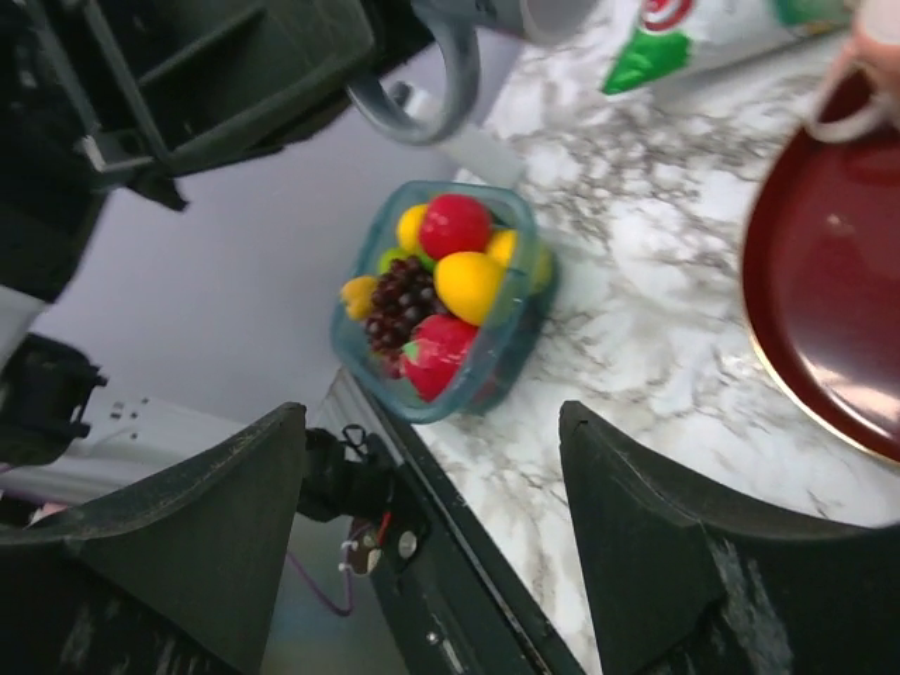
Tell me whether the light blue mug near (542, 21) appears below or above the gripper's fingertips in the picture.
above
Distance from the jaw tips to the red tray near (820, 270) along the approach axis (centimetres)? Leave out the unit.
18.2
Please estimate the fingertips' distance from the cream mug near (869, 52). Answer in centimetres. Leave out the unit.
32.1
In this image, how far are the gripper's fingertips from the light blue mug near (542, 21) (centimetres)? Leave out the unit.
9.6
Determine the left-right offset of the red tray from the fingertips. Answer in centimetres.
right: 24.7
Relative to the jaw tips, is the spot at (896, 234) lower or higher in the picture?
higher
